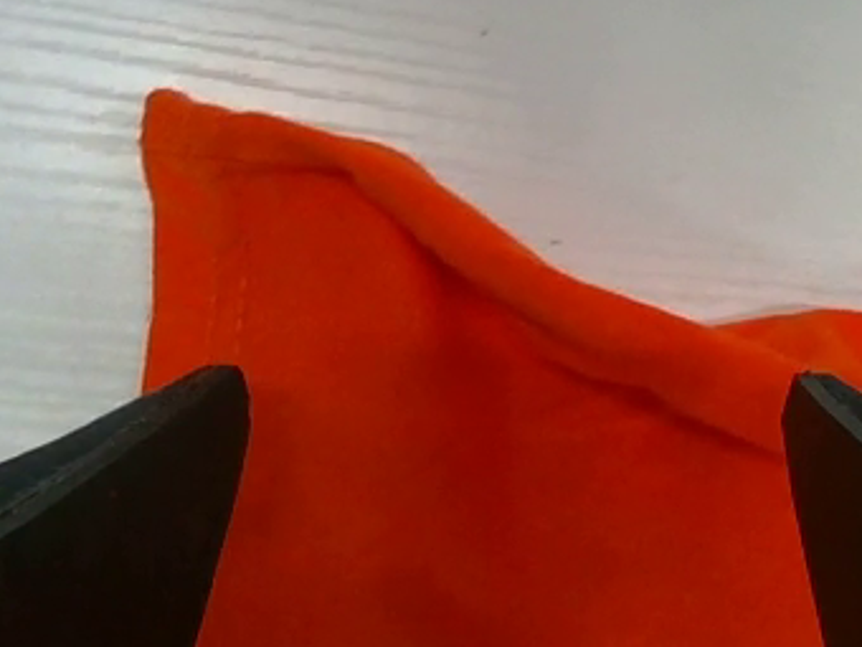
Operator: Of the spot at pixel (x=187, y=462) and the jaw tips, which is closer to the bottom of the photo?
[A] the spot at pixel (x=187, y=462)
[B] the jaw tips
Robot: A
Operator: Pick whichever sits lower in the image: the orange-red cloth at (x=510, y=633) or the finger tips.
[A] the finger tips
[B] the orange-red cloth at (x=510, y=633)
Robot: B
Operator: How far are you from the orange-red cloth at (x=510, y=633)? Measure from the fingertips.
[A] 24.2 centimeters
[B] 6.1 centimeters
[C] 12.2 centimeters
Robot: B
